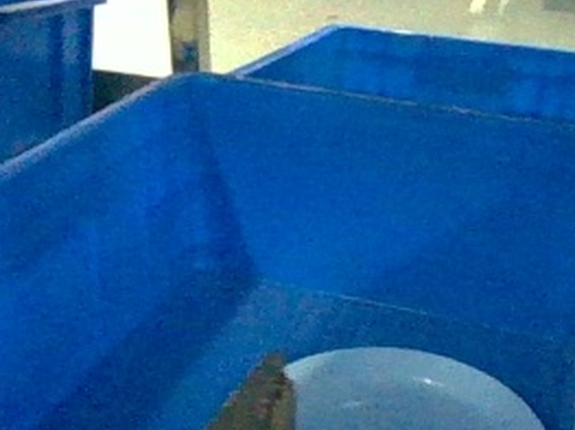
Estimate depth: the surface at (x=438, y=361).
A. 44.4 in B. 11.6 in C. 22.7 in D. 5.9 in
C.
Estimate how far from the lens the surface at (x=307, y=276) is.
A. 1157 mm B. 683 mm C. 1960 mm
B.
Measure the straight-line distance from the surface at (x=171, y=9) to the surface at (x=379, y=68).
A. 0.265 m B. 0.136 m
A.
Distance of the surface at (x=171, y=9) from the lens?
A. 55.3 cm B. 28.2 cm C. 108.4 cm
C.
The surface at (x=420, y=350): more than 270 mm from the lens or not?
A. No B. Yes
B.
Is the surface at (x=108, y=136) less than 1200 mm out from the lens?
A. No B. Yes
B.
